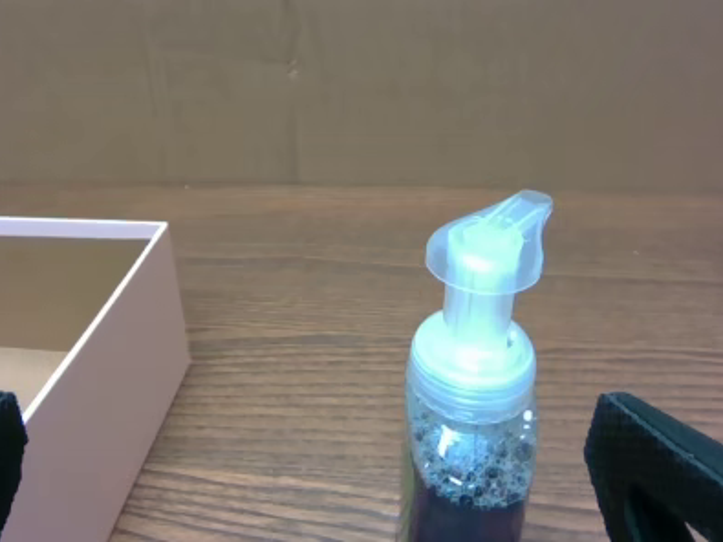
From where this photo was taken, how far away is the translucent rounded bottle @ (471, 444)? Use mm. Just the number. 186
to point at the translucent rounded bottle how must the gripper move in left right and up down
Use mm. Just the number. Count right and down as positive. (55, 73)
